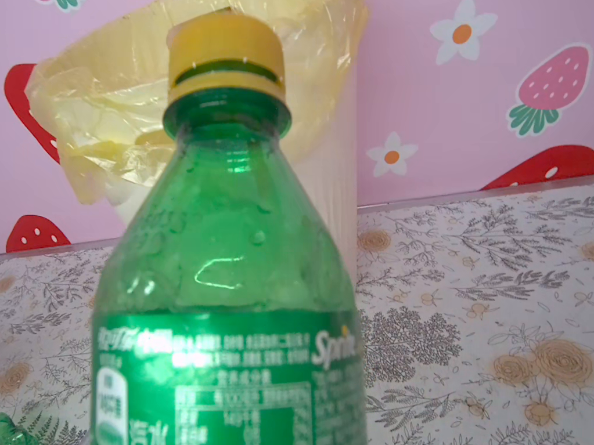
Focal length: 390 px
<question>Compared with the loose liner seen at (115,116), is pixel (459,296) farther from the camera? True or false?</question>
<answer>True</answer>
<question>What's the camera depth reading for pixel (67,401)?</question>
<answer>41.2 cm</answer>
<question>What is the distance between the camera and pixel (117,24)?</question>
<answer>39.0 cm</answer>
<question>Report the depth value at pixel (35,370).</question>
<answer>45.4 cm</answer>
